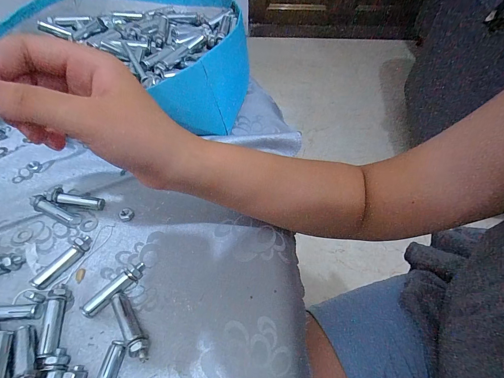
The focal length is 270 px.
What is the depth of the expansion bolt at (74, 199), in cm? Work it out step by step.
Endpoints: (45, 193), (103, 208)
Real size ~ 6.1 cm
Apparent size = sqrt((103 - 45)**2 + (208 - 193)**2) = 60 px
Depth = focal length * real size / apparent size = 270 * 6.1 / 60 = 27.4 cm
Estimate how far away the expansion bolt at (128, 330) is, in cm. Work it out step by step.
Endpoints: (119, 292), (143, 360)
Real size ~ 5.6 cm
Apparent size = sqrt((143 - 119)**2 + (360 - 292)**2) = 72 px
Depth = focal length * real size / apparent size = 270 * 5.6 / 72 = 21.0 cm
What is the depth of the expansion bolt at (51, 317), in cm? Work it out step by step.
Endpoints: (60, 285), (45, 358)
Real size ~ 5.8 cm
Apparent size = sqrt((60 - 45)**2 + (358 - 285)**2) = 75 px
Depth = focal length * real size / apparent size = 270 * 5.8 / 75 = 20.9 cm
